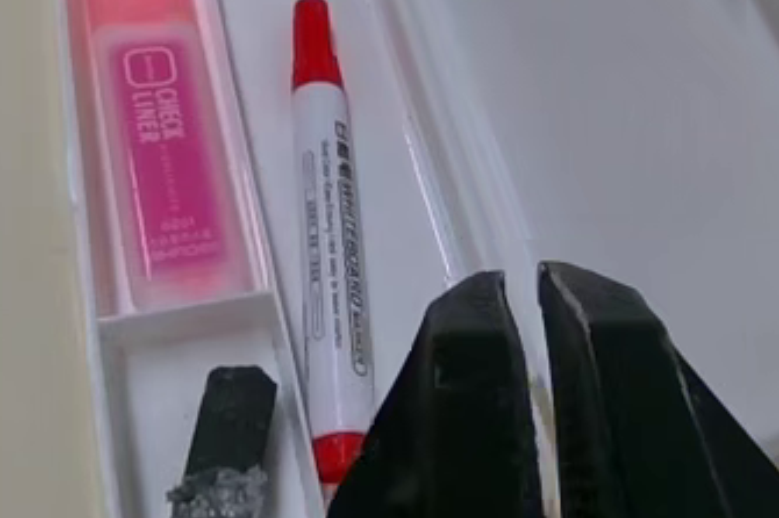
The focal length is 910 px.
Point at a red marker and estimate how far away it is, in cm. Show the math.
Location: (324, 235)
Edges: (303, 246), (361, 244)
Size in the image = sqrt((361 - 303)**2 + (246 - 244)**2) = 58 px
Real size ~ 1.3 cm
Depth = focal length * real size / size in the image = 910 * 1.3 / 58 = 20.4 cm
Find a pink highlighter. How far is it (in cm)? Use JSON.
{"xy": [159, 121], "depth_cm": 21.3}
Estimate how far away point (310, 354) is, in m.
0.20
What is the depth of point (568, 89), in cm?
20.3
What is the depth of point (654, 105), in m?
0.18
